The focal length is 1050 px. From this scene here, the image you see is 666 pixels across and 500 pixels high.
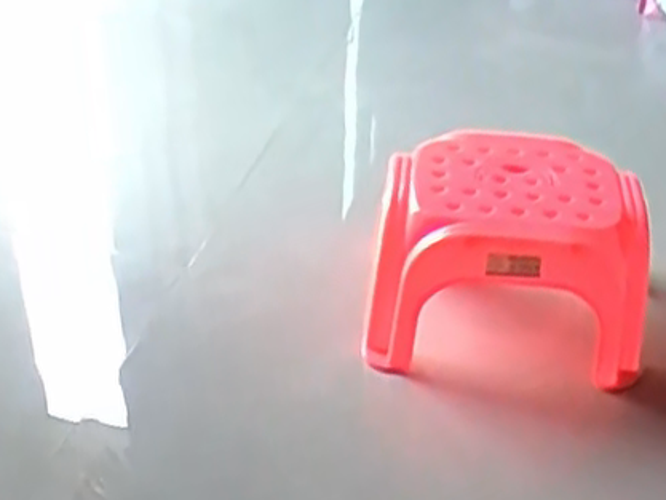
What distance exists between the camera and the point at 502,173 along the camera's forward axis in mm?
1174

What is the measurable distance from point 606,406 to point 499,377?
123mm

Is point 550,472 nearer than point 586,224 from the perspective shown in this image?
No

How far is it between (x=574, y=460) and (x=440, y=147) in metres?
0.395

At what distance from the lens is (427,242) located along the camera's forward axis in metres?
1.111

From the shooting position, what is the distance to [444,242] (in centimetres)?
110.0

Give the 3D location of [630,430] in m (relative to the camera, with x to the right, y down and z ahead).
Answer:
(0.329, 0.200, 1.150)

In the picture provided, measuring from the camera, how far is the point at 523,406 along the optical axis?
1.223m

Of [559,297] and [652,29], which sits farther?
[652,29]

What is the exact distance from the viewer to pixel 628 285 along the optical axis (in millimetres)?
1109

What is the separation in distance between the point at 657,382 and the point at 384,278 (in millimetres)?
320

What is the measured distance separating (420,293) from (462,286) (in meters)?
0.048

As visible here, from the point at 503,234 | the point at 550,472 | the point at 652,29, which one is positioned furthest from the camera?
the point at 652,29

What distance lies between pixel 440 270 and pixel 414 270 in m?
0.031

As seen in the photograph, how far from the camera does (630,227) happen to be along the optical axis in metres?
1.102

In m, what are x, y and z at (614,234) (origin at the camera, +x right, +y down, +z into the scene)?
(0.294, -0.017, 1.088)

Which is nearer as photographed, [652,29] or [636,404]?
[636,404]

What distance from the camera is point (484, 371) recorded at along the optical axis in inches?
46.92

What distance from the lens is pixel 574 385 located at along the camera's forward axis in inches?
45.92

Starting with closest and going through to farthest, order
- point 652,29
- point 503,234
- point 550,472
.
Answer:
1. point 503,234
2. point 550,472
3. point 652,29

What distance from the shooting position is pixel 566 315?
3.679 feet

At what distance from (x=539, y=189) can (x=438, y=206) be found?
120 millimetres

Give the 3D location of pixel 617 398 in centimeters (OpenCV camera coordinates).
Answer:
(31.4, 16.4, 115.0)
